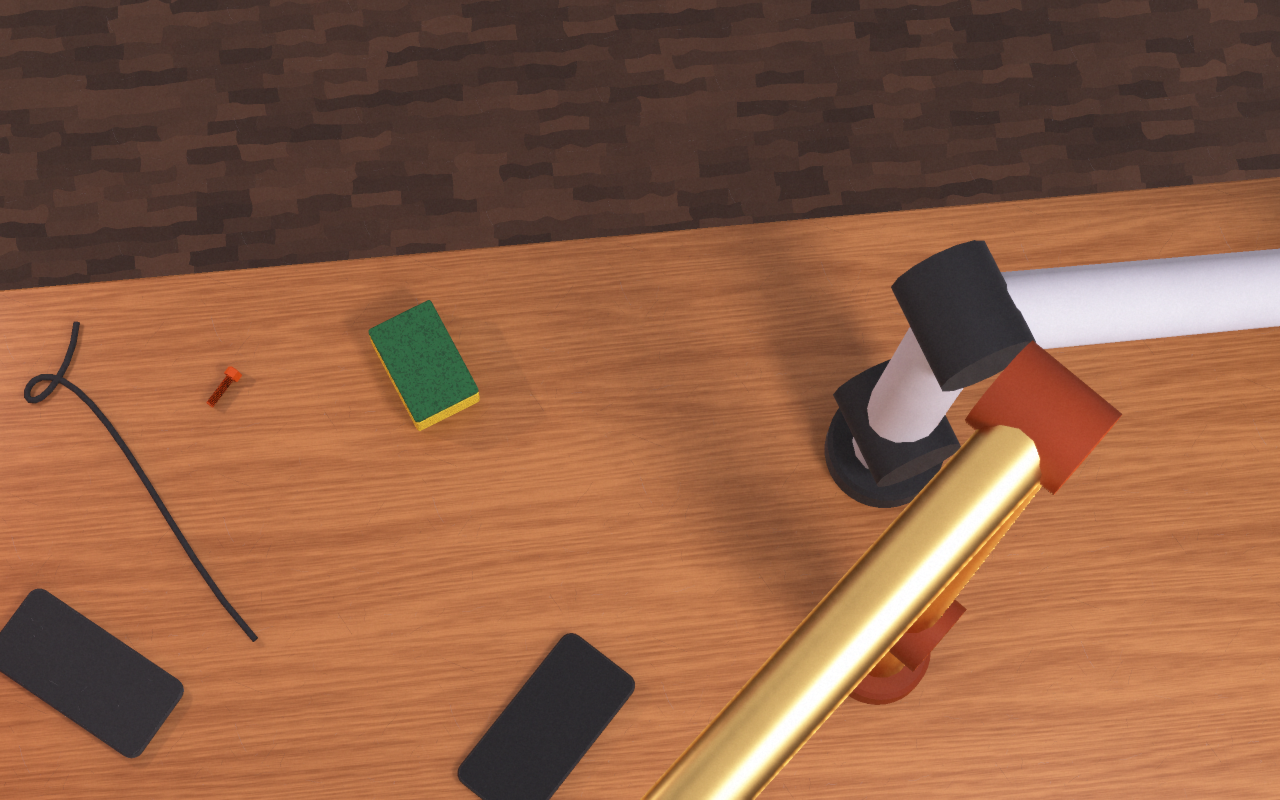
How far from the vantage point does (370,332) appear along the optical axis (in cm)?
214.7

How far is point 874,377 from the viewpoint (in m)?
2.04

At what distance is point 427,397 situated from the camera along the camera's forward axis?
2132mm

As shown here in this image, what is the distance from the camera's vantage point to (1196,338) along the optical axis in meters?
2.20

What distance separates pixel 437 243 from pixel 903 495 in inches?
44.24

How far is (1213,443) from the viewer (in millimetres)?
2173

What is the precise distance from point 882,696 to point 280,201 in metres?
1.32

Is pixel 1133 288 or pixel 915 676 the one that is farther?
pixel 915 676

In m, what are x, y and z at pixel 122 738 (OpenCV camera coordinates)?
(-0.426, 0.279, 2.074)

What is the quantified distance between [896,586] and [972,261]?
387mm

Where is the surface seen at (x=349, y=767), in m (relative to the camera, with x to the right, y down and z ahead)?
(-0.240, 0.303, 2.080)

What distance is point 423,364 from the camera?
2.14 metres

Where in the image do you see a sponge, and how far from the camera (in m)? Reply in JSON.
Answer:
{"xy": [424, 365], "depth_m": 2.140}

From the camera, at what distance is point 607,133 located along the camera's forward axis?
123.91 inches

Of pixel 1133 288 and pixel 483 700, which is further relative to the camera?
pixel 483 700

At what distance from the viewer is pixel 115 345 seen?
2.17 meters

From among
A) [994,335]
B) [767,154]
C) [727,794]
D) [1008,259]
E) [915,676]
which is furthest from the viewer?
[767,154]

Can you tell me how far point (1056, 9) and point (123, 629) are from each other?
161.6 cm
